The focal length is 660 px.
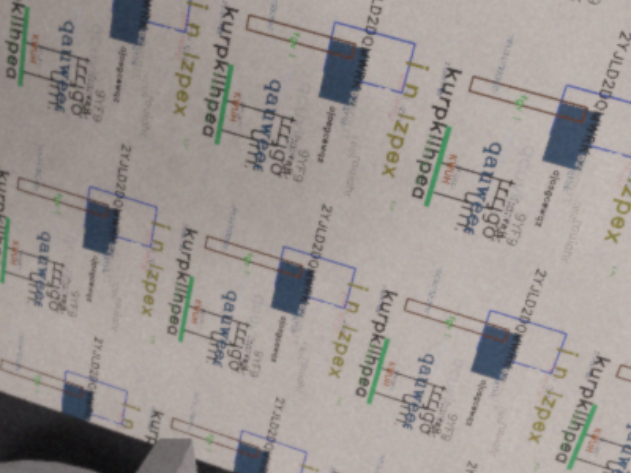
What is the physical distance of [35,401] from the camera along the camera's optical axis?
0.282 metres

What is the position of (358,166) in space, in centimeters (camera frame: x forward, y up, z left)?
(23.0, 2.4, -1.5)

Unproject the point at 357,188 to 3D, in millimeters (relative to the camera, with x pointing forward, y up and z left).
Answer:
(231, 16, -15)

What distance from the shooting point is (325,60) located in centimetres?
22.7

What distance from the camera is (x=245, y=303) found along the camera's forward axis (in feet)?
0.818

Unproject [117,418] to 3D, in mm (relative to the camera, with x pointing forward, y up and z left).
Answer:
(273, -75, 81)

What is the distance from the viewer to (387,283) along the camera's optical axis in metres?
0.233

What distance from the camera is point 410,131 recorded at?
0.223 metres

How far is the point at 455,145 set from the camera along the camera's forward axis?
220 mm

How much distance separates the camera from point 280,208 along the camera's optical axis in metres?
0.240

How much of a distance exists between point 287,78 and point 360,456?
5.53 inches

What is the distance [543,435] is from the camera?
0.227m

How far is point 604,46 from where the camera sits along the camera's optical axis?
0.203 metres
